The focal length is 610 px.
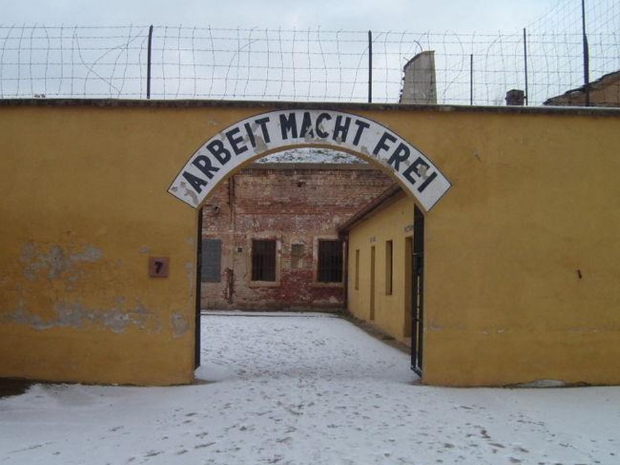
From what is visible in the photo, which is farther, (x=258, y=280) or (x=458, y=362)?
(x=258, y=280)

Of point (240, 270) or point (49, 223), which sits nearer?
point (49, 223)

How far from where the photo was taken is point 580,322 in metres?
7.22

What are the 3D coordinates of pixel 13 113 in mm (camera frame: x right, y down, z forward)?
(-3556, -1436, 7302)

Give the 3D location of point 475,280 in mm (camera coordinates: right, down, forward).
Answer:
(1935, 565, 7181)

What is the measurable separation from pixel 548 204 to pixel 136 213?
488 cm

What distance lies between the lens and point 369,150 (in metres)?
7.25

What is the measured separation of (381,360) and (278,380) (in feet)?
8.49

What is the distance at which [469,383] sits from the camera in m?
7.07

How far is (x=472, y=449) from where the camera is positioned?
4882mm

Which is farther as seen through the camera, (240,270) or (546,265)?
(240,270)

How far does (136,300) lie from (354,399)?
2.74 metres

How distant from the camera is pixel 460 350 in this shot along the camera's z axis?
23.3ft

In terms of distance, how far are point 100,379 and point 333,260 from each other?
50.2 ft

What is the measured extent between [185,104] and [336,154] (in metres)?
18.5

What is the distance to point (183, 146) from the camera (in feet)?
23.6

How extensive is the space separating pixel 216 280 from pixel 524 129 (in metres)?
16.0

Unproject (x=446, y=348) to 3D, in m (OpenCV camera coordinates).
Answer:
(1.58, 1.34, 7.09)

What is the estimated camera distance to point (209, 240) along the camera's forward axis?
72.5 ft

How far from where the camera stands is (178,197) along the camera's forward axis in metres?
7.16

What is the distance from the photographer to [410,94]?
1076 cm
